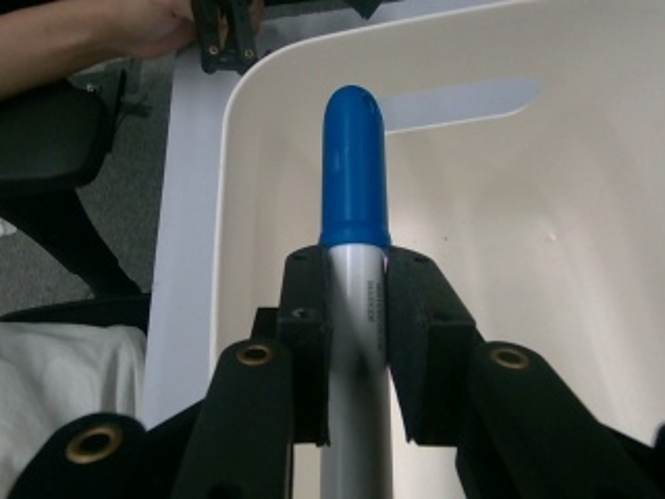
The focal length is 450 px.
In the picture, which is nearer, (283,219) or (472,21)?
(472,21)

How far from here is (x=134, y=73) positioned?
4.417ft

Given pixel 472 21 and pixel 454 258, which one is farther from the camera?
pixel 454 258

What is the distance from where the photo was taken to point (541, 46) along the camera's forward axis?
187mm

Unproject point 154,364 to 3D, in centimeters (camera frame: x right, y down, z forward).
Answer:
(-11.2, 7.3, 27.8)

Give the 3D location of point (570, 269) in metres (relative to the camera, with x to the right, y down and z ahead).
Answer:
(0.136, 0.011, 0.265)

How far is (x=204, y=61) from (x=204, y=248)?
12.1 cm

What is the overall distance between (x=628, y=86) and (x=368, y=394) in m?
0.187

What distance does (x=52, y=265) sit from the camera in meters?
1.099

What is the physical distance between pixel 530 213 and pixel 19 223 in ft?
1.464

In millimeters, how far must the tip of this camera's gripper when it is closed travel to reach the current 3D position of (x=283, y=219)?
109

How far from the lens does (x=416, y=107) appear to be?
253 millimetres

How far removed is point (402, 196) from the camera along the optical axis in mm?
271

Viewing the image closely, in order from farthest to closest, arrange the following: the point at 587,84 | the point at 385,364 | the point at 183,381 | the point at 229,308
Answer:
the point at 183,381 > the point at 587,84 > the point at 229,308 > the point at 385,364

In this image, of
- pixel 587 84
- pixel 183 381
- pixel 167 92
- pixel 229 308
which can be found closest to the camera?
pixel 229 308

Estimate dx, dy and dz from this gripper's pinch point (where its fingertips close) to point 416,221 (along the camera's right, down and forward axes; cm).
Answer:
(4.8, -2.4, 17.1)

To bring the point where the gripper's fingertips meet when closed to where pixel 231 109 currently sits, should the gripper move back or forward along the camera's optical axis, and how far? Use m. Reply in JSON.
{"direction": "forward", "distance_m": 0.049}

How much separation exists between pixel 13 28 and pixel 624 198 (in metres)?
0.412

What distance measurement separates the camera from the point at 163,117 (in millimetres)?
1264

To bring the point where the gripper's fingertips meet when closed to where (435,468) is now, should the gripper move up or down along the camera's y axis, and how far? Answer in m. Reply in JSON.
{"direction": "down", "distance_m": 0.108}

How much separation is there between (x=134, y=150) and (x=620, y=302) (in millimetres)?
1241

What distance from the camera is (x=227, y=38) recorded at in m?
0.289

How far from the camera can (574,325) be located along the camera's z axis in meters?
0.253

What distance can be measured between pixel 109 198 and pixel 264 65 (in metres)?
1.146

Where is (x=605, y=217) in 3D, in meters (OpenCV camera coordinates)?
(0.144, -0.017, 0.244)

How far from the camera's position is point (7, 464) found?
29.3cm

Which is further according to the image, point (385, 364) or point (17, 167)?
point (17, 167)
